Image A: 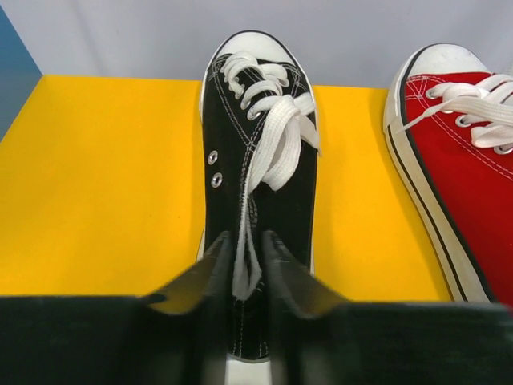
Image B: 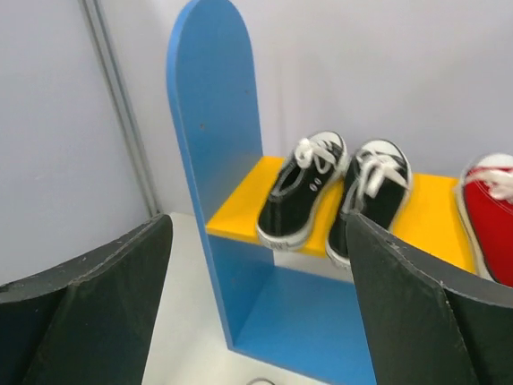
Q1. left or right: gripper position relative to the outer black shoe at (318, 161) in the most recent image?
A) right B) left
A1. B

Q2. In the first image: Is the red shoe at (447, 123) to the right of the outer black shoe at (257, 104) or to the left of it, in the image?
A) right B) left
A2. A

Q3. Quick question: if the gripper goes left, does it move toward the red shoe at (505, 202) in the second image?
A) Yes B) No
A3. B

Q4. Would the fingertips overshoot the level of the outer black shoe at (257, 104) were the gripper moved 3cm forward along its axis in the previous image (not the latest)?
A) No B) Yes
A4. A

